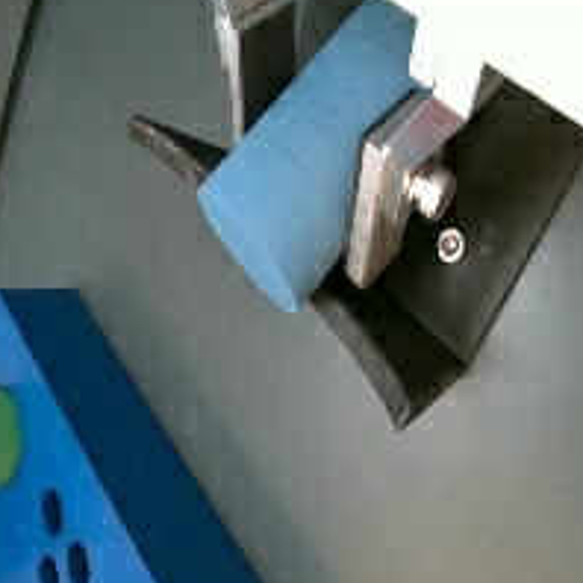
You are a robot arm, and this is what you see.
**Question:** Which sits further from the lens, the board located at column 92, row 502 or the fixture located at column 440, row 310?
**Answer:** the board

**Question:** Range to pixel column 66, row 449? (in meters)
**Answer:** about 0.224 meters

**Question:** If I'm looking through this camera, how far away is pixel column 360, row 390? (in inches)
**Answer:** about 7.8 inches

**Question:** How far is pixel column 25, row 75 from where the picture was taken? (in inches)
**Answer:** about 12.9 inches

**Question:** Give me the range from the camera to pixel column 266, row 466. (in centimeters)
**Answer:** about 22.3 centimeters

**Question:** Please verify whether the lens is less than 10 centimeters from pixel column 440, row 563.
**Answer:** no

